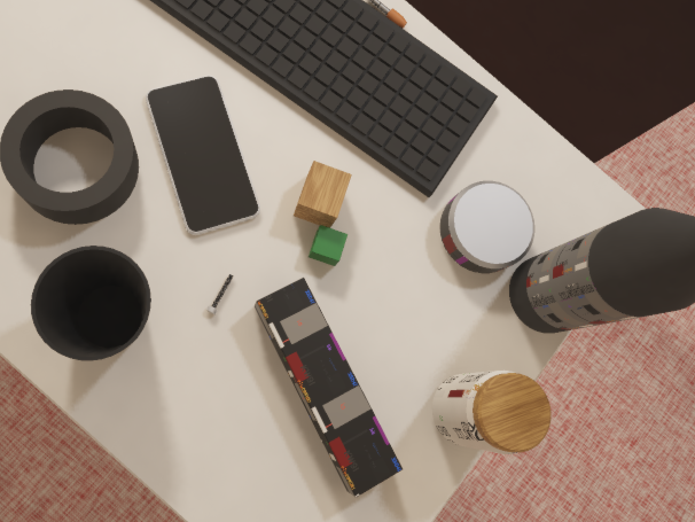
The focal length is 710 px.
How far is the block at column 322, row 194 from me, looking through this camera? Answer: 62.5 centimeters
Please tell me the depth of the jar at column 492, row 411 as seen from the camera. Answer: 54.3 centimeters
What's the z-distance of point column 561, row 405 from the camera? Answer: 140.1 centimeters
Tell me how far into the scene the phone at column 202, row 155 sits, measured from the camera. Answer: 64.8 centimeters
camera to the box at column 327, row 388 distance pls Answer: 59.7 centimeters
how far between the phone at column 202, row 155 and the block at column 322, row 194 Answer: 12.1 centimeters
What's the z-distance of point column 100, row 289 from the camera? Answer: 61.4 centimeters
